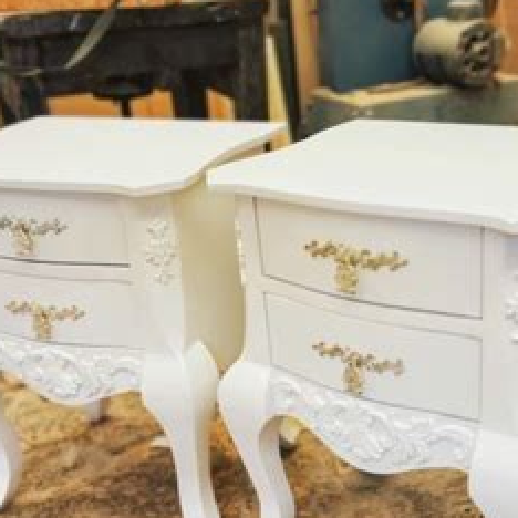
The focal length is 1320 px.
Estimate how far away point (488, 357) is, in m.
1.55
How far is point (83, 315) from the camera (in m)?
1.88
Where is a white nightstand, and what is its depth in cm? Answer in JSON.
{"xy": [448, 322], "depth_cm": 156.9}
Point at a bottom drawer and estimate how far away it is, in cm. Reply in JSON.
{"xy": [377, 359], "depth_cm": 164.7}
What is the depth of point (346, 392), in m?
1.71
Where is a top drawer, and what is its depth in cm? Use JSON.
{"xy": [375, 257], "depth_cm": 159.0}
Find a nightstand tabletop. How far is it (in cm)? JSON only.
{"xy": [452, 173], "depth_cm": 161.9}
